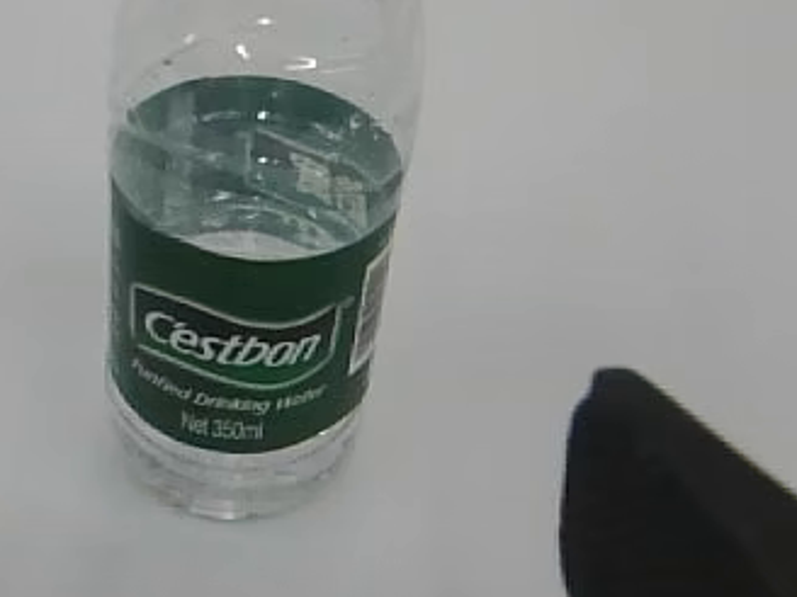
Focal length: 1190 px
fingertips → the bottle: 3.8 inches.
